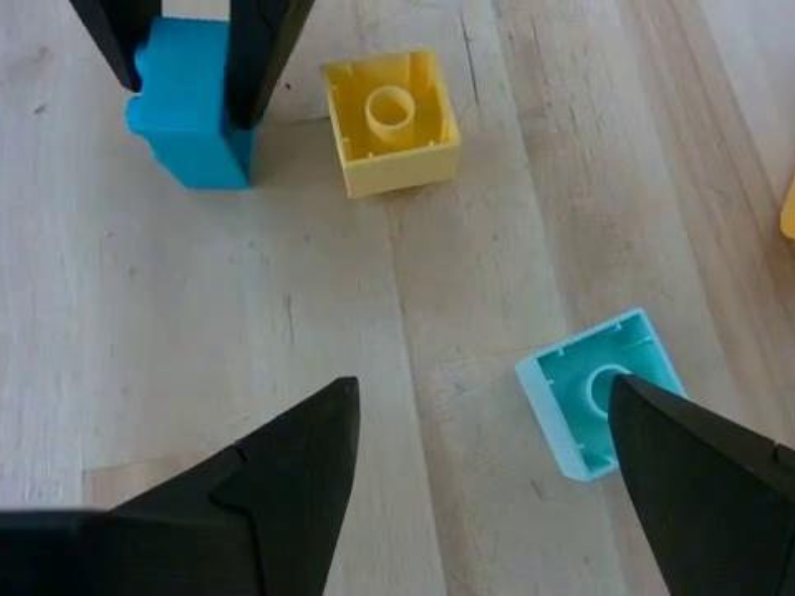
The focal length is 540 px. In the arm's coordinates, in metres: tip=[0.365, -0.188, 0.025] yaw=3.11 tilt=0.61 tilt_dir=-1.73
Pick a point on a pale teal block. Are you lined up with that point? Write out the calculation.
Pale teal block: at (593, 394)
Going straight down, the gripper lands at: (465, 408)
Offset right in the image: about 0.028 m
Offset up in the image: about 0.003 m
Image right, in the arm's axes = (cos(yaw), sin(yaw)) = (cos(3.11), sin(3.11)) = (-1.000, 0.032)
Image up, in the arm's axes = (-sin(yaw), cos(yaw)) = (-0.032, -1.000)
Move = offset right * image right + offset up * image up = 0.028 * (-1.000, 0.032) + 0.003 * (-0.032, -1.000) = (-0.028, -0.002) m
Target = tip + move = (0.365, -0.188) + (-0.028, -0.002) = (0.337, -0.190) m
Length of the move = sqrt((-0.028)^2 + (-0.002)^2) = 0.028 m
Lined up (within 0.02 m)? 0.028 >= 0.02, so no
